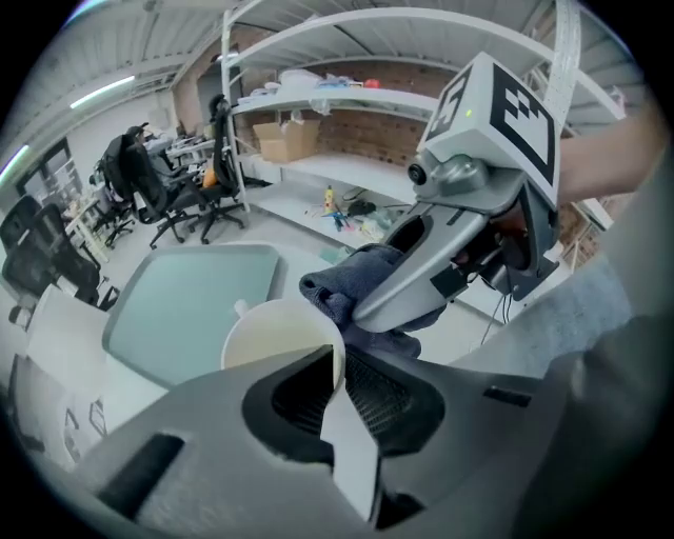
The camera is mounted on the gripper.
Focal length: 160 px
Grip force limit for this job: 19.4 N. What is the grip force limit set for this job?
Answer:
The grip force limit is 19.4 N.
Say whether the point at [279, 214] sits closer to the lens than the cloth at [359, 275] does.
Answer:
no
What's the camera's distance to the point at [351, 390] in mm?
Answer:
Around 97 mm.
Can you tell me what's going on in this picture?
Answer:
Two grey grippers are at work above a white table, one holding a pale mug and the other a dark cloth, with shelves and office chairs behind them.
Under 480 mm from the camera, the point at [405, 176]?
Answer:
no
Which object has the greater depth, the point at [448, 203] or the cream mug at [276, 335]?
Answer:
The cream mug at [276, 335], I'd say.
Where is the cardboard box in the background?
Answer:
On a white shelf
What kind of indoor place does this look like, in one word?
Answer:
Workshop
